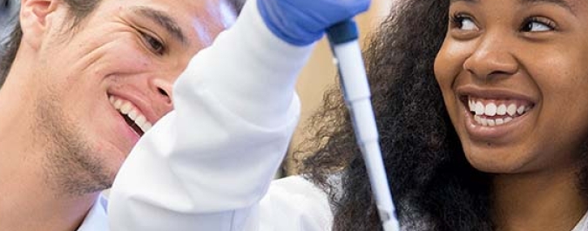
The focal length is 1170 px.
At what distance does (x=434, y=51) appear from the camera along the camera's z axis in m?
1.32

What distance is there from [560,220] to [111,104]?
532mm

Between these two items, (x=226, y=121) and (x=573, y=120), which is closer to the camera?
(x=226, y=121)

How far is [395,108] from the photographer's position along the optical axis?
1325 mm

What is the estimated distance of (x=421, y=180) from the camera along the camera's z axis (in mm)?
1286

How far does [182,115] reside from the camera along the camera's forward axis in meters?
1.02

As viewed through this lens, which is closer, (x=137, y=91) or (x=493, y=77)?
(x=493, y=77)

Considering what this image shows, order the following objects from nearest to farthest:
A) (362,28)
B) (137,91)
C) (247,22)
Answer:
1. (247,22)
2. (137,91)
3. (362,28)

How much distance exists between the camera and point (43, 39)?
1497mm

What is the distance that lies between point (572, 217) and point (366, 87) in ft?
1.39

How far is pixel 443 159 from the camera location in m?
1.30

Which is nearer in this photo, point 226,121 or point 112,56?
point 226,121

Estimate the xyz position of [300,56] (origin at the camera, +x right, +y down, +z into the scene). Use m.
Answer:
(0.01, -0.05, 0.97)

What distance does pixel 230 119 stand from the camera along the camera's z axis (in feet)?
3.22

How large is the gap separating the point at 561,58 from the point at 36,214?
2.23 feet

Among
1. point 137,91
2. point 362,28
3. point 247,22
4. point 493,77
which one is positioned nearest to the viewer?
point 247,22

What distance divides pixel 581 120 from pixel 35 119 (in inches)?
26.4

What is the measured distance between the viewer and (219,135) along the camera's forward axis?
99 cm

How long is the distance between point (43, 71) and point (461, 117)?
56cm

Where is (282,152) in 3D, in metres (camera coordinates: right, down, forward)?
(-0.01, 0.03, 1.03)

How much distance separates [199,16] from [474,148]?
41 centimetres

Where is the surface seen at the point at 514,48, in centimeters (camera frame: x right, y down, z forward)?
(21, -7, 114)

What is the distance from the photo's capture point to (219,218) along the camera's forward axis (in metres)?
1.04
